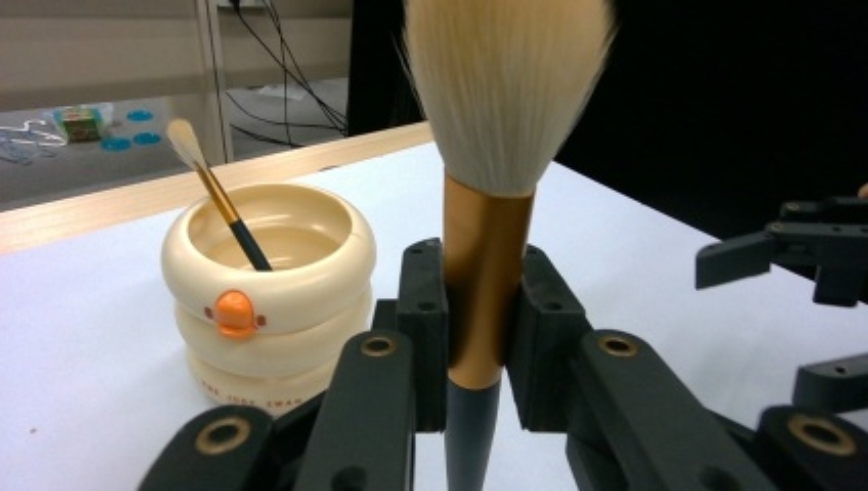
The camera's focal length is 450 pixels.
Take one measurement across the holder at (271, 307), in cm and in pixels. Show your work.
Physical size ≈ 9.9 cm
Edges: (176, 323), (373, 266)
Size in the image = √((373 − 176)² + (323 − 266)²) = 205 px
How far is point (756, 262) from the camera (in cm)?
23.3
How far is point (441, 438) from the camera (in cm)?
25.3
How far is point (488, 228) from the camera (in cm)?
7.9
